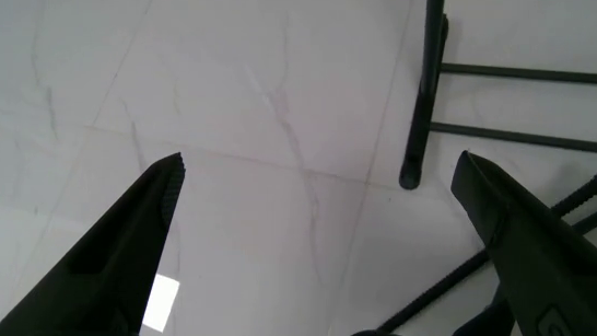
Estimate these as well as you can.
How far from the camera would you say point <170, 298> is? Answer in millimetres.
766 mm

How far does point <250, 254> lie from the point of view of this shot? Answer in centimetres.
75.7 cm

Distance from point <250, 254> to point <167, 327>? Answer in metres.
0.237 m

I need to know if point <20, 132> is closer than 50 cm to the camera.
No

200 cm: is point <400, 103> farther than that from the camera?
No

